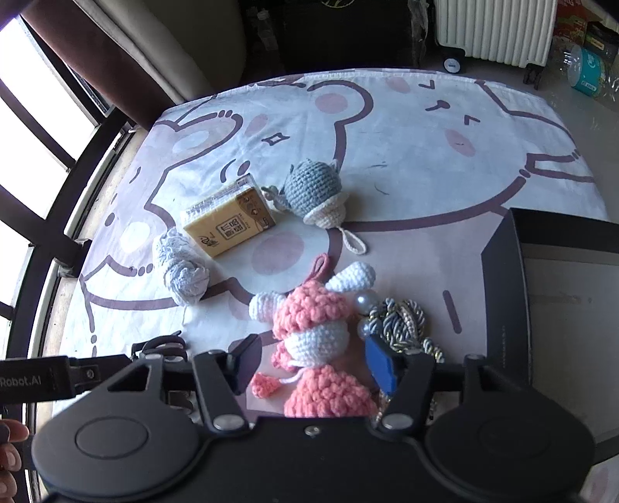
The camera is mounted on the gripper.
Question: Depth comparison between the pink crochet doll at (317, 344) and the cloth at (425, 128): which is farther?
Answer: That would be the cloth.

Question: Compute the depth of the spot at pixel (303, 265) in camera coordinates.
Answer: Its depth is about 0.251m.

Question: The open black box at (503, 293) vs the spot at pixel (250, 66), which is nearer the lens?
Answer: The open black box at (503, 293) sits closer.

